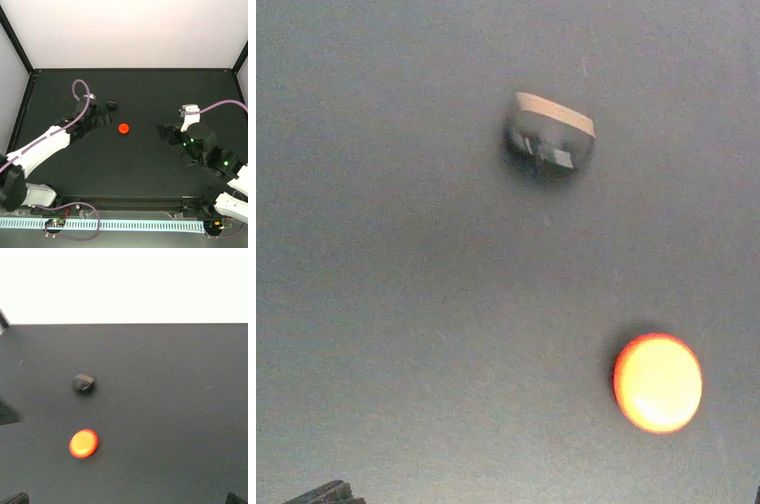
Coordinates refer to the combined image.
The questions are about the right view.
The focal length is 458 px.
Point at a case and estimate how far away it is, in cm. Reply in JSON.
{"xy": [658, 382], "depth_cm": 22.9}
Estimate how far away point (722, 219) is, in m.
0.29
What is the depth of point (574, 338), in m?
0.24
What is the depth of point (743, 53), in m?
0.34
